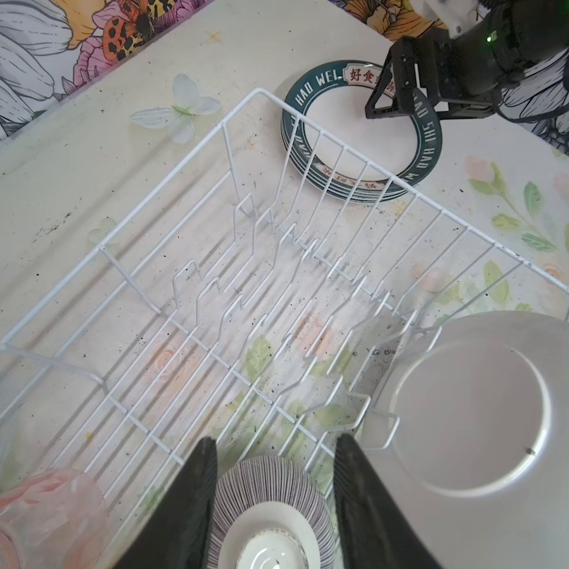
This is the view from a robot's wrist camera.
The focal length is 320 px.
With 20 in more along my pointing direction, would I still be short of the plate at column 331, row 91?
no
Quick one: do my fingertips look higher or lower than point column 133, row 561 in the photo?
higher
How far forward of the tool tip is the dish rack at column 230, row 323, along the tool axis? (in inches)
8.7
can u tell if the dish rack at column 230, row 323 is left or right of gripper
left
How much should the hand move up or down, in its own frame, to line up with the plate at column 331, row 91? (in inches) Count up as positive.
+3.9
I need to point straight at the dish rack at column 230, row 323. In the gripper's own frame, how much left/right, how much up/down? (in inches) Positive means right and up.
(-1.8, -4.3)
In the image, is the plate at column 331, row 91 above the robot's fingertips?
yes
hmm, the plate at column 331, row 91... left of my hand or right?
right
